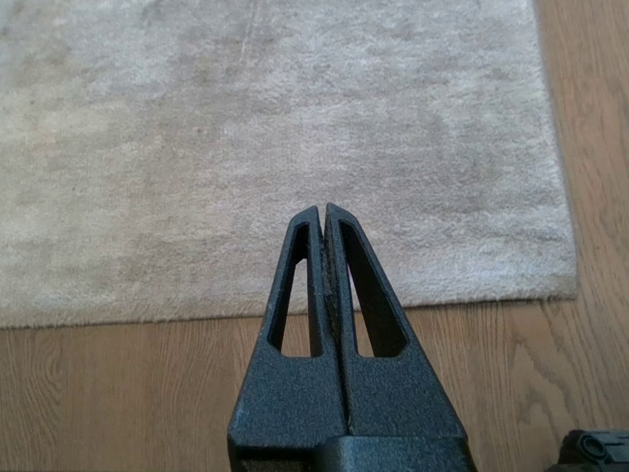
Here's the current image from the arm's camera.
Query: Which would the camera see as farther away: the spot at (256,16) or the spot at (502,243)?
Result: The spot at (256,16).
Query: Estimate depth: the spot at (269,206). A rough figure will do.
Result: 26 inches.
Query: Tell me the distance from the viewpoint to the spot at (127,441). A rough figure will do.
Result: 24 inches.
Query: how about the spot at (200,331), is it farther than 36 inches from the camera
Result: No.
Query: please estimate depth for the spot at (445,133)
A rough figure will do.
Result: 27 inches.
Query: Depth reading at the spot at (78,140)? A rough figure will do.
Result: 27 inches.
